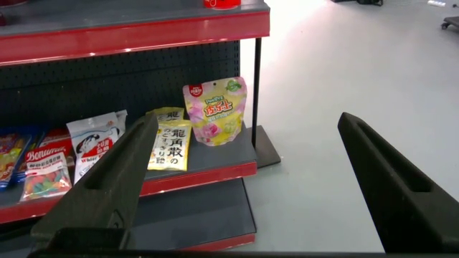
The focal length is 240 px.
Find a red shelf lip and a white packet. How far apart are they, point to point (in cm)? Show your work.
Red shelf lip: at (70, 44), depth ≈ 35.1 cm
White packet: at (93, 131), depth ≈ 70.4 cm
Gap across the image ≈ 21.7 cm
Depth gap = 70.4 − 35.1 = 35.3 cm
Distance = √(gap across the image² + depth gap²) = √(21.7² + 35.3²) = 41.4 cm
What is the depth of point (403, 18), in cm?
271.6
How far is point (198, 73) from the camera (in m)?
0.780
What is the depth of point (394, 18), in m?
2.723
